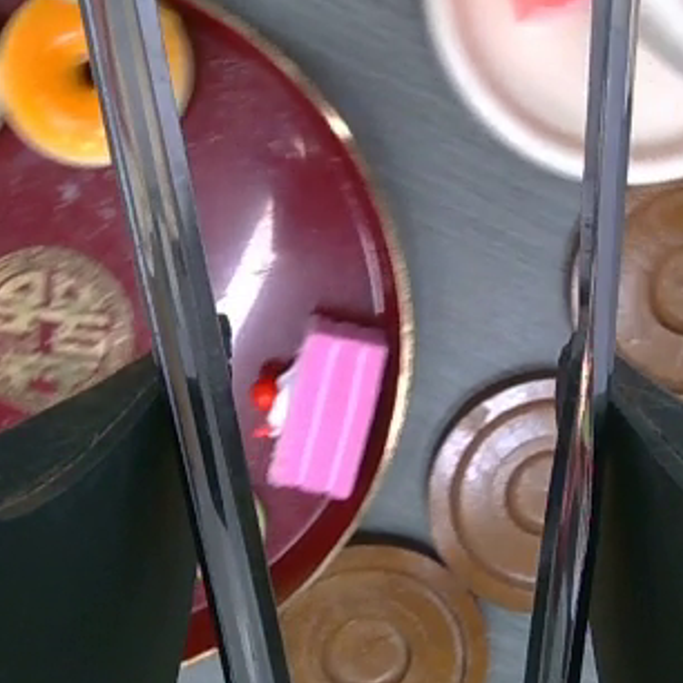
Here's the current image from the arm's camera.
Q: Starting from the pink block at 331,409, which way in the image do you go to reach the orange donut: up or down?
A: Up.
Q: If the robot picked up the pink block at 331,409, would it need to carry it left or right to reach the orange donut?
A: Left.
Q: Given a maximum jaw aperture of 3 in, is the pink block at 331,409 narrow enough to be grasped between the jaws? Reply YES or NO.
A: YES.
